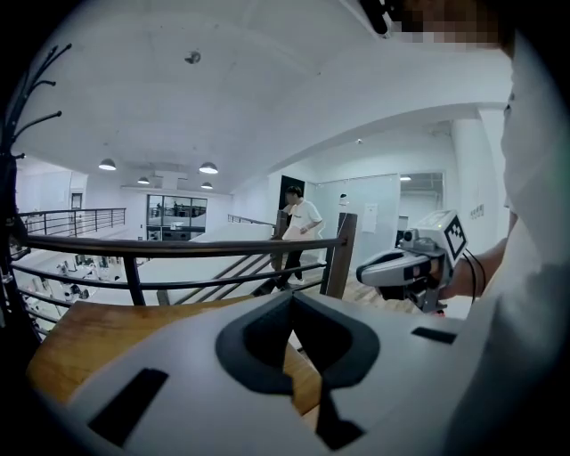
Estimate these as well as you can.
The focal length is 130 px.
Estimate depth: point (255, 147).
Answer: That's 3.479 m.
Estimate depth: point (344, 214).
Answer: That's 1.358 m.
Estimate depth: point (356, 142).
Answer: That's 2.470 m.
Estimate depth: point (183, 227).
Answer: That's 5.990 m.
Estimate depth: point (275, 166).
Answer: That's 2.670 m.
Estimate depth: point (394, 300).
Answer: That's 1.759 m.
